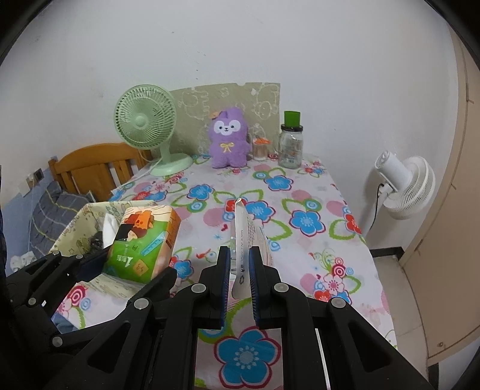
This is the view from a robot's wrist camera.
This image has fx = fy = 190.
To tow the flowered cloth at x=320, y=253 closer to the centre of the photo, which side of it should the rope be tied to, right or left? left
Suppose the planner mirrors the frame horizontally. Which side, left or right, holds the flowered cloth at x=320, y=253? left
